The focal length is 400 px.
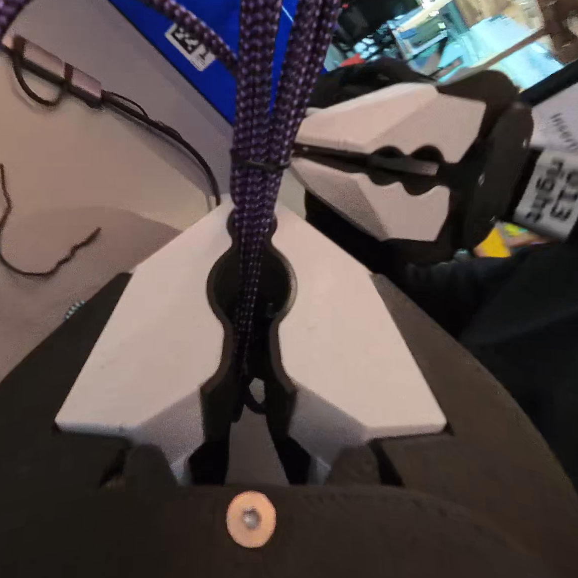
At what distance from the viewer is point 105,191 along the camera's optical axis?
214 mm

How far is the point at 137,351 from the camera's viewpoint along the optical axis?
0.248 ft

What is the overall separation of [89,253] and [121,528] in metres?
0.170

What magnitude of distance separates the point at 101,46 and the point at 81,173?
11.7 cm

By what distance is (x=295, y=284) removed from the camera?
93 mm

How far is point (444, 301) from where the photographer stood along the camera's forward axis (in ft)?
1.371

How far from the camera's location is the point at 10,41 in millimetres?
186

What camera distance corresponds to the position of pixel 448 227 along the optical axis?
0.197 meters

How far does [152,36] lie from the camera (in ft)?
0.973

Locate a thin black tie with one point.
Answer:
(257,164)

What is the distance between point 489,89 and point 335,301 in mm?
136

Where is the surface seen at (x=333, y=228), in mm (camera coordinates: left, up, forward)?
(-21, 32, 203)

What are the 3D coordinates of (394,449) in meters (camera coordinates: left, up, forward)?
(-0.015, -0.023, 0.066)

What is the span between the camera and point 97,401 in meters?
0.067

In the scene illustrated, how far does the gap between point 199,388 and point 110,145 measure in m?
0.211

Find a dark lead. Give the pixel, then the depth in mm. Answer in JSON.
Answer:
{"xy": [79, 83], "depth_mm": 212}
